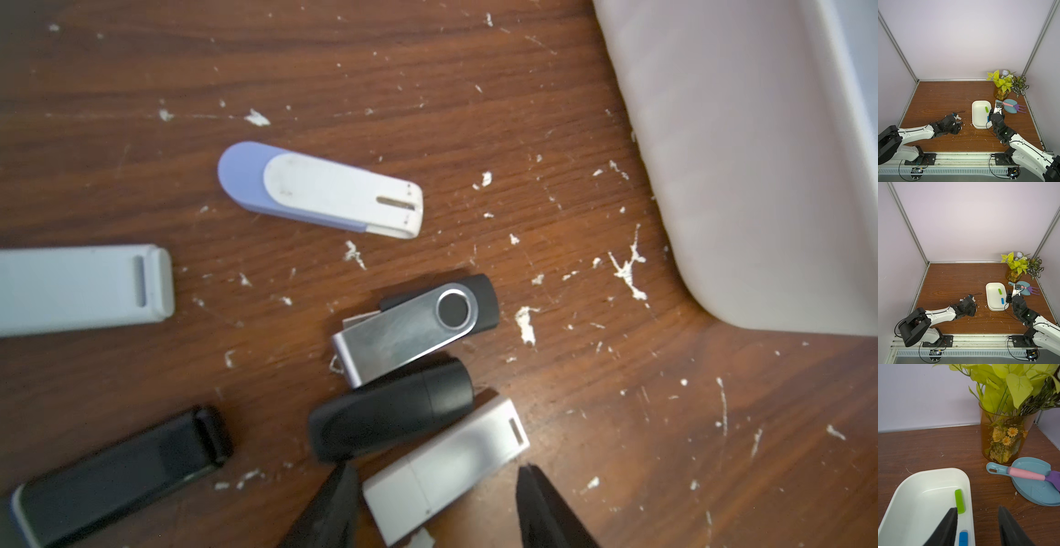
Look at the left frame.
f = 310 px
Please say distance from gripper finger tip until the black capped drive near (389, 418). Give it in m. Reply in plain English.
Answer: The gap from the gripper tips to the black capped drive near (389, 418) is around 0.021 metres.
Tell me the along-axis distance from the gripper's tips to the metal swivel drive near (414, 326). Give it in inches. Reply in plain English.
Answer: Counting only the direction the gripper points, the metal swivel drive near (414, 326) is ahead of the jaw tips by 0.8 inches.
